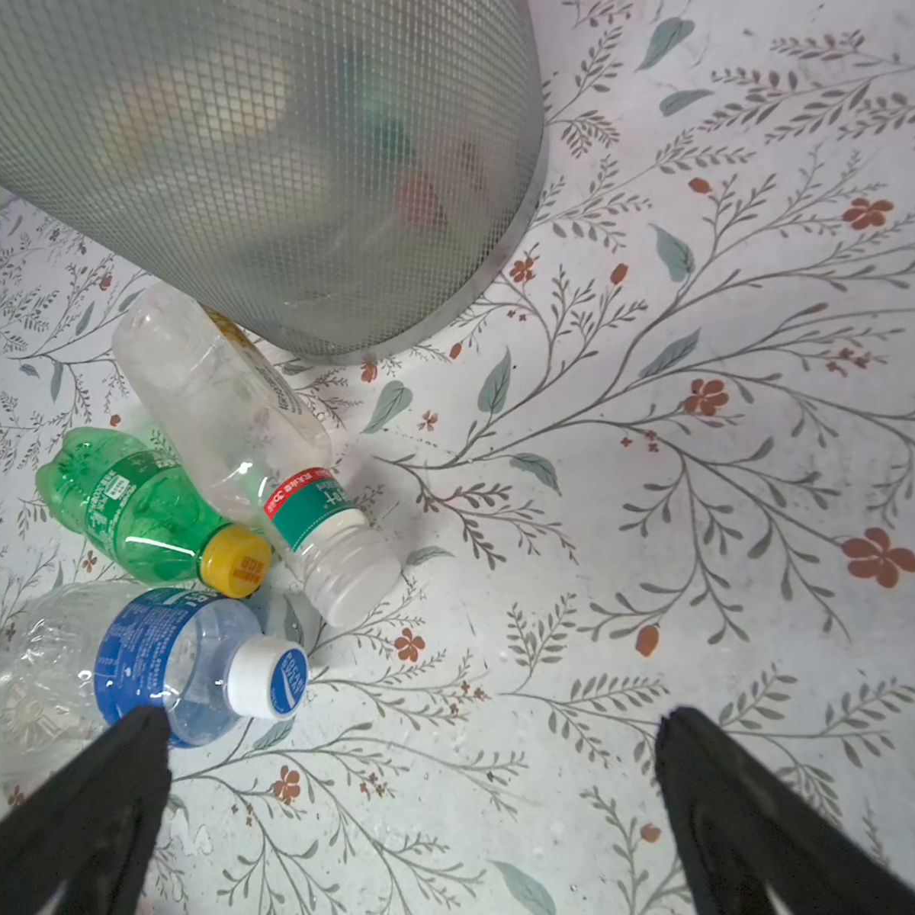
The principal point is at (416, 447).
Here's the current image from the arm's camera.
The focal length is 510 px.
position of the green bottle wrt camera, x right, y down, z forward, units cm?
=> (-14.2, 3.0, 25.6)
